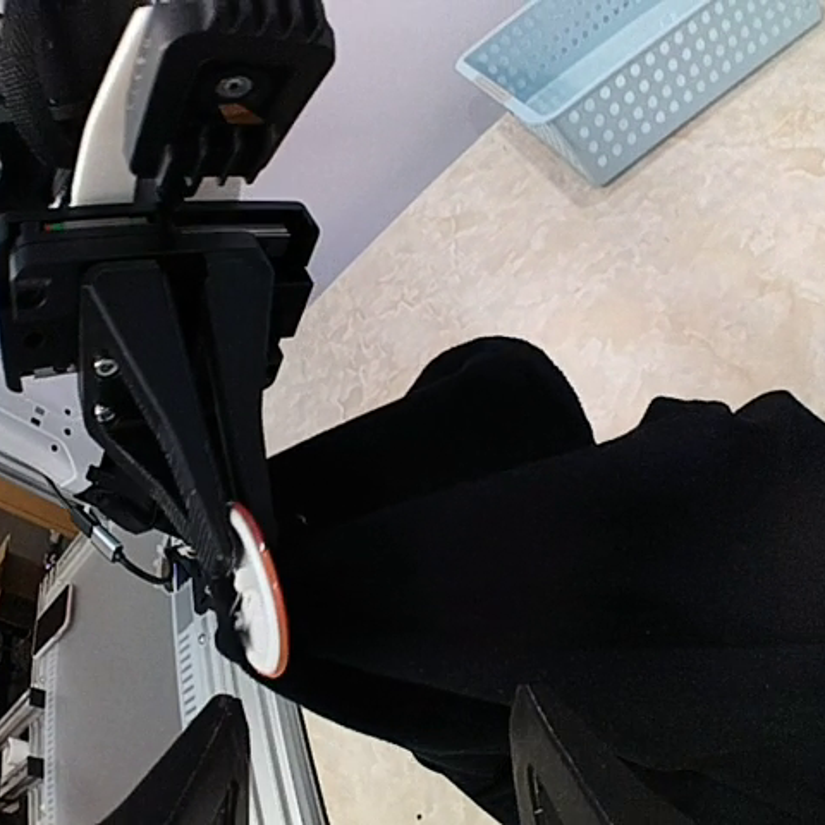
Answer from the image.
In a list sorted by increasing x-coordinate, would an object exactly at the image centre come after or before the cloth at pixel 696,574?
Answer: Before
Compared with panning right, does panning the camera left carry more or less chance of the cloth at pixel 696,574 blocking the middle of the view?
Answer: Less
